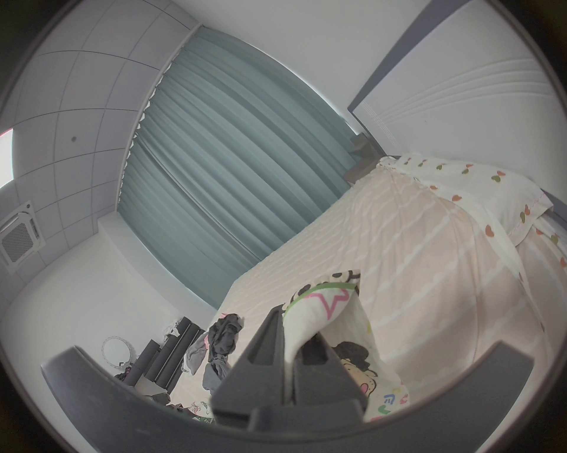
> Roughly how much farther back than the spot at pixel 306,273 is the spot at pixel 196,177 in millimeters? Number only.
852
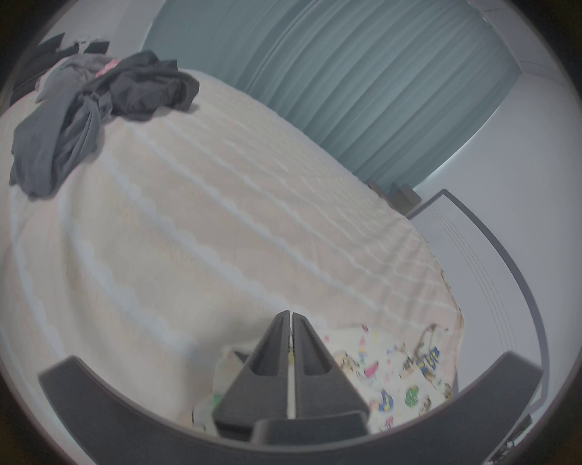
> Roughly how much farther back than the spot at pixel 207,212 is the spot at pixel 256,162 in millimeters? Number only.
142
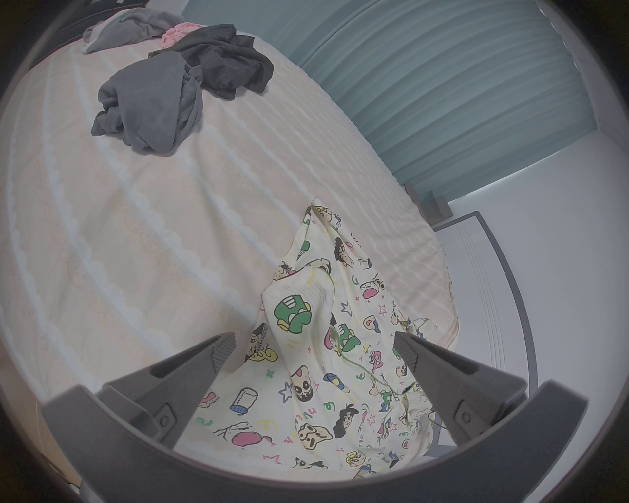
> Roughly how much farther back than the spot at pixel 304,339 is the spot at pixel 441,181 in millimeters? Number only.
1056
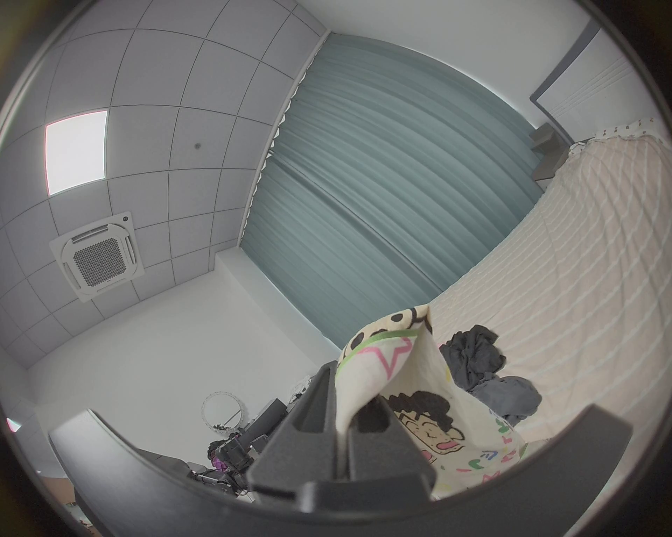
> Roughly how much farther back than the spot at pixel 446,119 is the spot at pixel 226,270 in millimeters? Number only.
1501
